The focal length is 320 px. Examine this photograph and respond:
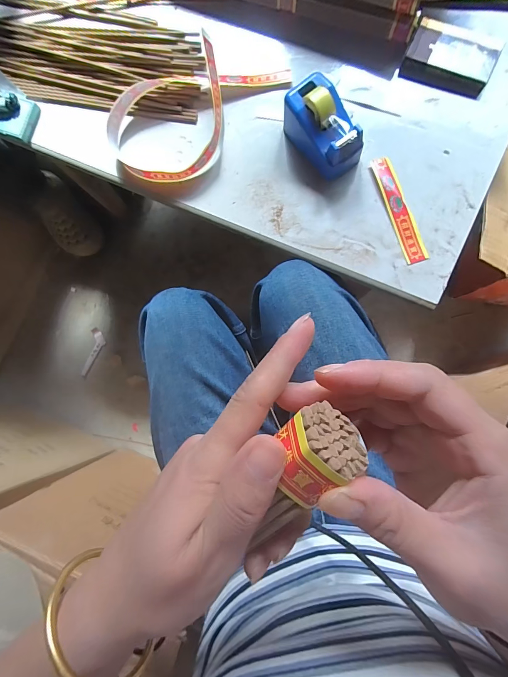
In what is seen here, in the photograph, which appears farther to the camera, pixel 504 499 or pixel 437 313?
pixel 437 313

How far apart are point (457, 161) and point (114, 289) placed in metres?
0.799

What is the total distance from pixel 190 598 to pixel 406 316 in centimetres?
78.7

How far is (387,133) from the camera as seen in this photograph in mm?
397

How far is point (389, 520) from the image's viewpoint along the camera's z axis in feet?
0.386

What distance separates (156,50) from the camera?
0.431 metres

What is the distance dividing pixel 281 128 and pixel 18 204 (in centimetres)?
71.9

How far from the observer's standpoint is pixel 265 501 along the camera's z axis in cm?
12.2

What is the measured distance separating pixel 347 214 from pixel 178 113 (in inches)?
10.41

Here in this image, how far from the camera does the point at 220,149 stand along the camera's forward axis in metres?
0.423

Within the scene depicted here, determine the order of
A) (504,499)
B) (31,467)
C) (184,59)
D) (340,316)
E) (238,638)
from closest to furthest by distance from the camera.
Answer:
1. (504,499)
2. (238,638)
3. (340,316)
4. (184,59)
5. (31,467)

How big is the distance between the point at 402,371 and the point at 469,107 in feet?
1.437

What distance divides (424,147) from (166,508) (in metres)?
0.466

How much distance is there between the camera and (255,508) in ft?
0.396

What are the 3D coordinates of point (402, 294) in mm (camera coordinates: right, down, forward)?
(177, -53, 385)

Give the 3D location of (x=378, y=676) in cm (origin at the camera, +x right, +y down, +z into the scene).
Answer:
(6.8, 18.3, 17.5)

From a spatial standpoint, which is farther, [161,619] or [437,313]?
[437,313]

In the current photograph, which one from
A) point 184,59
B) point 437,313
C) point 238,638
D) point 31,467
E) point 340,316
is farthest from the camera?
point 437,313

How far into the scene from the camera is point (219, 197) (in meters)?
0.419

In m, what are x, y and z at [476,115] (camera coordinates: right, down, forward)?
(0.267, -0.268, 0.387)

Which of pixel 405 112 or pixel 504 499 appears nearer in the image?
pixel 504 499

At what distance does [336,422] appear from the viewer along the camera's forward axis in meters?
0.131

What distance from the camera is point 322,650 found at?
195 millimetres
